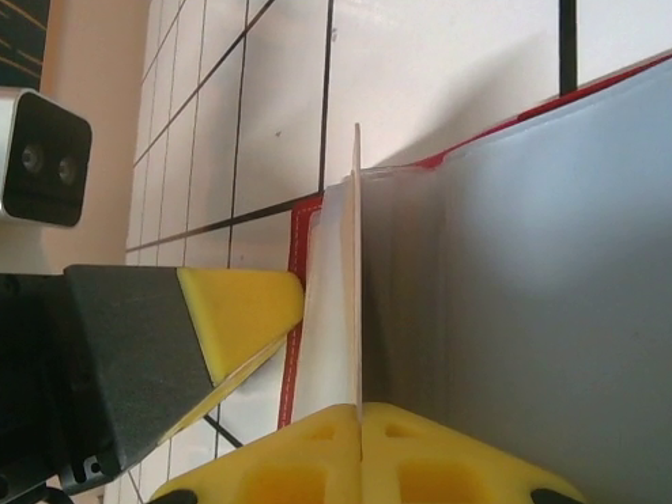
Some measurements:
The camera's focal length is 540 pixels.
the spot at column 34, row 313 depth: 15.5 cm
estimated depth of the spot at column 498, row 117: 11.0 cm
the spot at column 187, row 33 depth from viewpoint: 41.8 cm
the spot at column 585, row 443 distance from viewpoint: 8.2 cm
